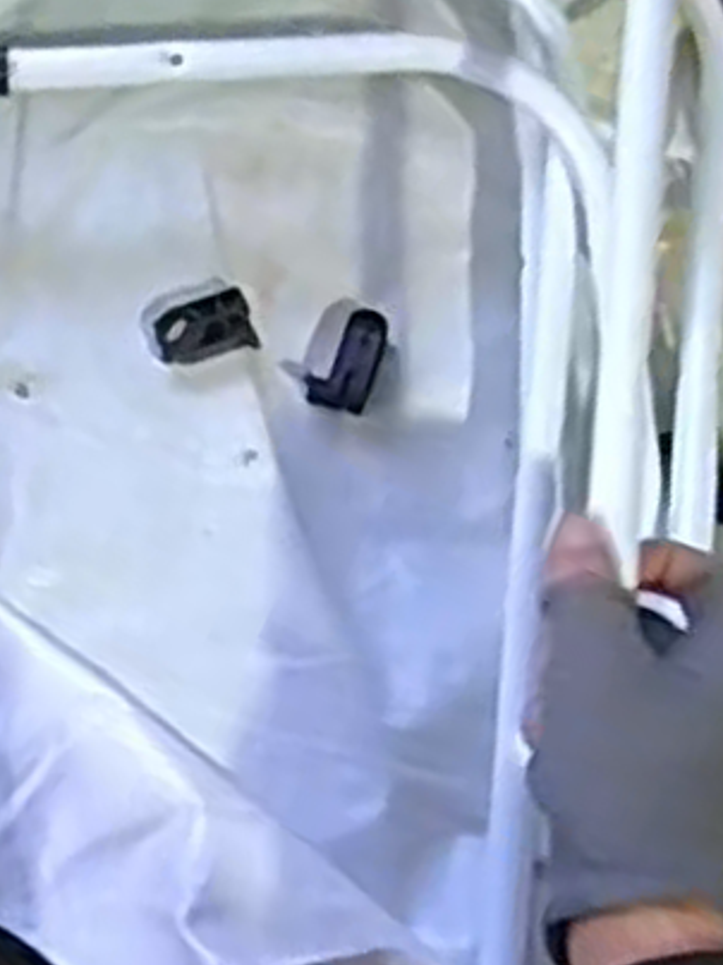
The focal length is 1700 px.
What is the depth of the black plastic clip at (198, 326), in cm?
69.9
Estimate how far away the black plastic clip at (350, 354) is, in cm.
69.5
